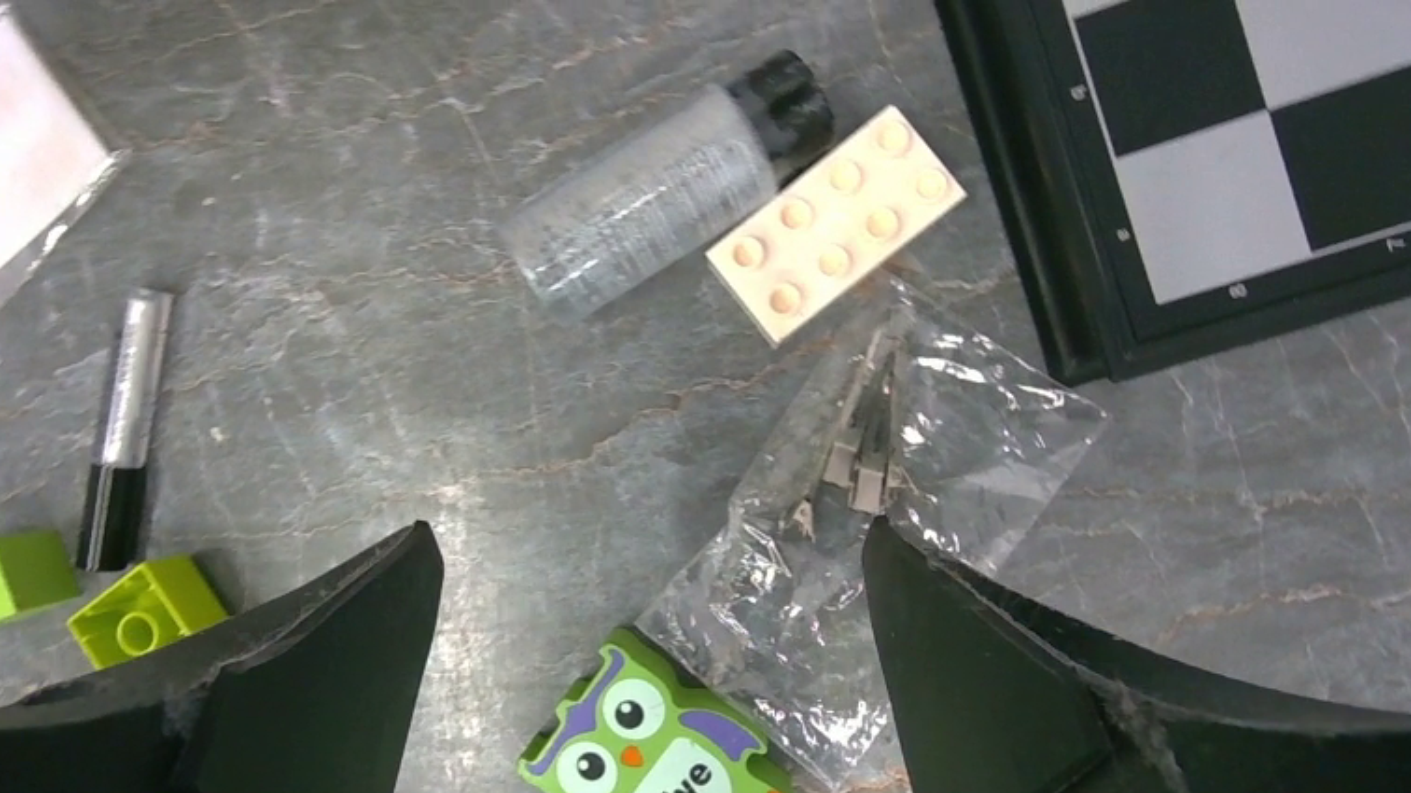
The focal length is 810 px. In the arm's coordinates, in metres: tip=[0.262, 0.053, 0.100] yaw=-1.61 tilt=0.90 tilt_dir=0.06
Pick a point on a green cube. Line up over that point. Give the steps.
Green cube: pixel (6, 577)
Where the gripper would land: (688, 508)
Offset right in the picture ≈ -0.203 m
Offset up in the picture ≈ -0.022 m
Picture right, in the arm's axes = (cos(yaw), sin(yaw)) = (cos(-1.61), sin(-1.61)) = (-0.039, -0.999)
Picture up, in the arm's axes = (-sin(yaw), cos(yaw)) = (0.999, -0.039)
Move = offset right · picture right + offset up · picture up = -0.203 · (-0.039, -0.999) + (-0.022) · (0.999, -0.039) = (-0.014, 0.204) m
Goal = tip + move = (0.262, 0.053) + (-0.014, 0.204) = (0.248, 0.257) m
Distance to move = √((-0.014)² + 0.204²) = 0.204 m
Lined up before the move (within 0.02 m)? 0.204 ≥ 0.02, so no
